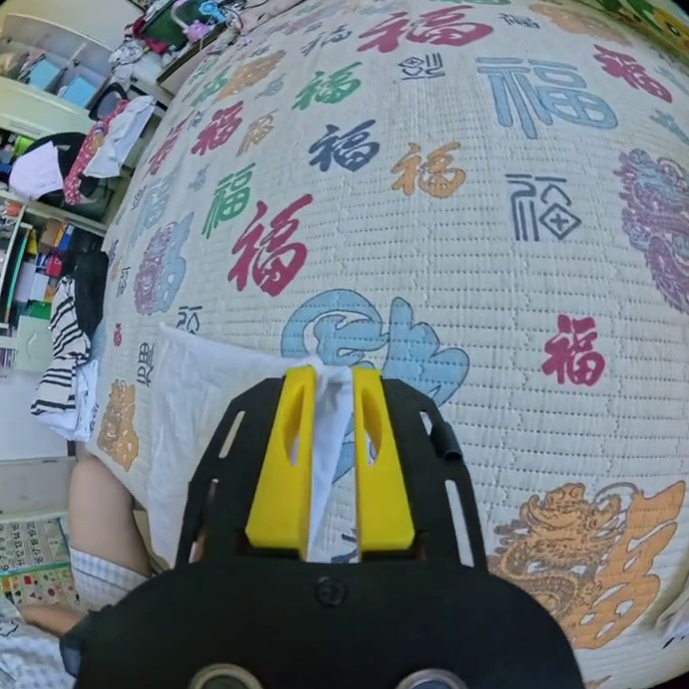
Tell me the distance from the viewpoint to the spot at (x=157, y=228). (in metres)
Around 0.410 metres.
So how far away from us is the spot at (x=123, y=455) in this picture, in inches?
About 14.2 inches.
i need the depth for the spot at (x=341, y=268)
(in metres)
Looks like 0.224 metres.
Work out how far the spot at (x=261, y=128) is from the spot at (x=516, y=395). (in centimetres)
43.3 centimetres
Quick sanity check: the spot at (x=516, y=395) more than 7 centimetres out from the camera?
Yes.
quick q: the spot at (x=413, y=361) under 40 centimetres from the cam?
Yes.
